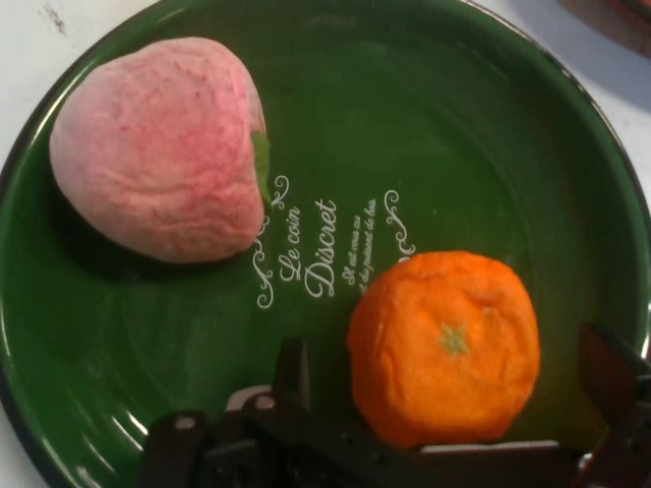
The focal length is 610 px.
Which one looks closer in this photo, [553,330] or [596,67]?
[553,330]

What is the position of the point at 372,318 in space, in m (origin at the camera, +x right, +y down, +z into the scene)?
(0.014, 0.023, 0.189)

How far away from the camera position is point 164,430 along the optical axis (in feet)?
0.385

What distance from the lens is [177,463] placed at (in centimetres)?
10.7

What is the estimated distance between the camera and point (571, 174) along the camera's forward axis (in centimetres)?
23.1

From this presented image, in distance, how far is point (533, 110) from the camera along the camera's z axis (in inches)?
9.36

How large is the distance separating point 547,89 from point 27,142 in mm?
185

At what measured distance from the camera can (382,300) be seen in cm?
18.7

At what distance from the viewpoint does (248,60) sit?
9.82 inches

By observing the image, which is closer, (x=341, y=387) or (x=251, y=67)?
(x=341, y=387)

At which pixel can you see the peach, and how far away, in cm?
[158,151], 18.2 cm

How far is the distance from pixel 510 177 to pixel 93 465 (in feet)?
0.588

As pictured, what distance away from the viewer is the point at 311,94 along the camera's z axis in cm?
25.2

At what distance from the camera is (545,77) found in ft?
0.763

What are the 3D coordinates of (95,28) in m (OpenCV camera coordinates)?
(-0.096, -0.089, 0.259)

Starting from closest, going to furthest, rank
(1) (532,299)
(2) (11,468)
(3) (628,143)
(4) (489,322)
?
(4) (489,322) < (2) (11,468) < (1) (532,299) < (3) (628,143)

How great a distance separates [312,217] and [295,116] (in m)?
0.043

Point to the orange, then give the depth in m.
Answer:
(445, 347), 0.178 m
